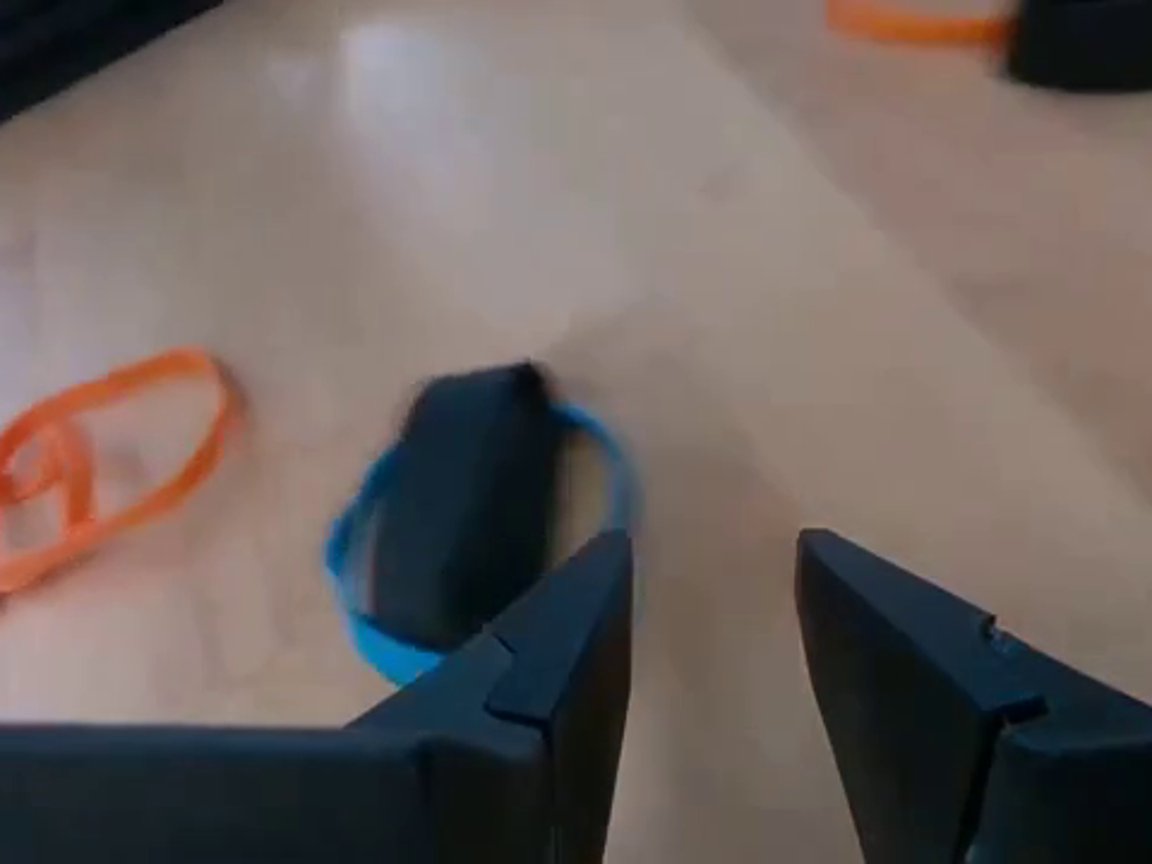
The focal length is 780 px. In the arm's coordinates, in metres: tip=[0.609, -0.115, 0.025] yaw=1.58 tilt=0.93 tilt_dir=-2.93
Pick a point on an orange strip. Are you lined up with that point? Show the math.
Orange strip: at (61, 471)
Where the gripper would land, going straight down: (746, 617)
Gap right in the image ≈ -0.154 m
Gap up in the image ≈ 0.045 m
Image right, in the arm's axes = (cos(yaw), sin(yaw)) = (cos(1.58), sin(1.58)) = (-0.009, 1.000)
Image up, in the arm's axes = (-sin(yaw), cos(yaw)) = (-1.000, -0.009)
Move = gap right × image right + gap up × image up = -0.154 × (-0.009, 1.000) + 0.045 × (-1.000, -0.009) = (-0.044, -0.154) m
Target = tip + move = (0.609, -0.115) + (-0.044, -0.154) = (0.565, -0.269) m
Distance to move = √((-0.044)² + (-0.154)²) = 0.160 m
Lined up (within 0.02 m)? 0.160 ≥ 0.02, so no
